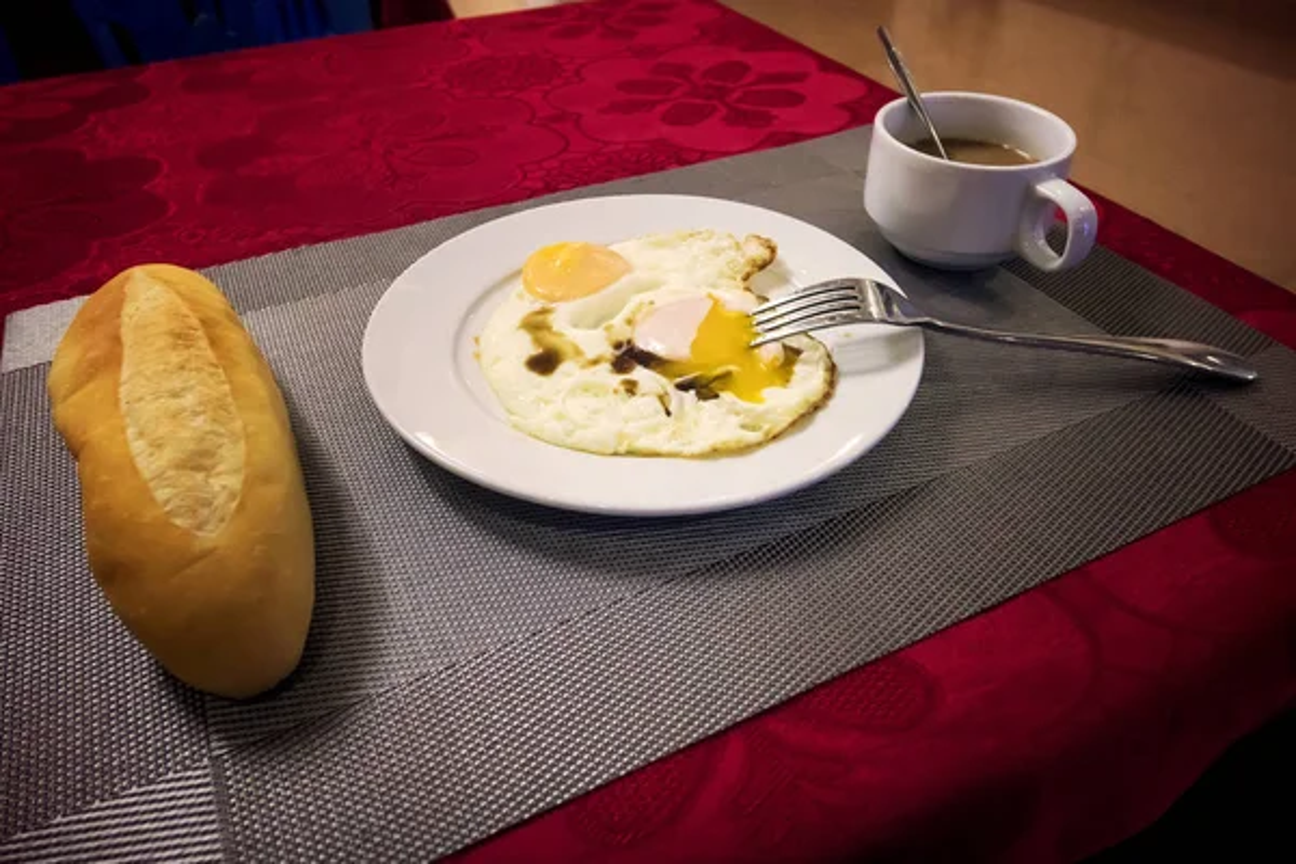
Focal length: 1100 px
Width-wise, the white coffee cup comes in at 3.1 in.
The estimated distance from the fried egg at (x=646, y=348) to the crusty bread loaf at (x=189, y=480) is 7.2 in.
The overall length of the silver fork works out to 8.0 in.
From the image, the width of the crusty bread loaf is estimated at 2.7 in.
